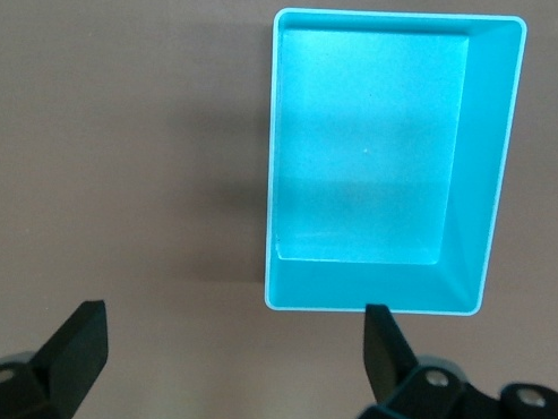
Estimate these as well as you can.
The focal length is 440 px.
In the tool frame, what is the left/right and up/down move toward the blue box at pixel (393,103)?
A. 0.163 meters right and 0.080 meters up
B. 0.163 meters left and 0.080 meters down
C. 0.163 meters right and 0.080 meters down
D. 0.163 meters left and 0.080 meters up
A

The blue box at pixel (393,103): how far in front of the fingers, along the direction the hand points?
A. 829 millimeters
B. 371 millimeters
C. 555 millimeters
B

